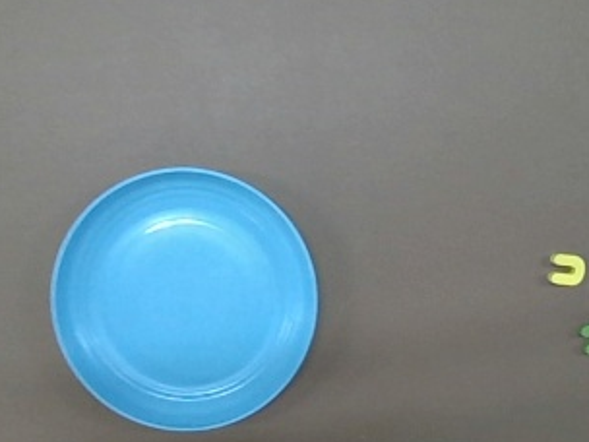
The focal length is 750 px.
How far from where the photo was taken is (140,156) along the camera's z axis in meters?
0.56

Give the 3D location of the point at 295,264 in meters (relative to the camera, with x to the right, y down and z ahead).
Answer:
(0.000, 0.033, 0.560)

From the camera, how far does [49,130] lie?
559mm

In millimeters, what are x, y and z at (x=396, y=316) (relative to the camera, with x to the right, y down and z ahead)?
(77, 74, 583)

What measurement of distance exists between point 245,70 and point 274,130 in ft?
0.16

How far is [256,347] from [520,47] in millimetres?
298

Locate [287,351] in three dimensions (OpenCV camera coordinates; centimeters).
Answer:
(-0.6, 9.8, 56.0)

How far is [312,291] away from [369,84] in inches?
6.31

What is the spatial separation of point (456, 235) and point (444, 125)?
84mm

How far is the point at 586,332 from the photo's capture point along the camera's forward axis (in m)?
0.59

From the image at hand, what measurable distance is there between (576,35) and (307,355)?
0.31 meters

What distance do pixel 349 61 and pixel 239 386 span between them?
258mm

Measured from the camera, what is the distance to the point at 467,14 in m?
0.57

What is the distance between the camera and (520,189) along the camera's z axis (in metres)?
0.58

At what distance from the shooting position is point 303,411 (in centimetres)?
58.2

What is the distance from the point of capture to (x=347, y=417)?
584 mm

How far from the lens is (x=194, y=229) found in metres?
0.56

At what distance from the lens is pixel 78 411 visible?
0.57m
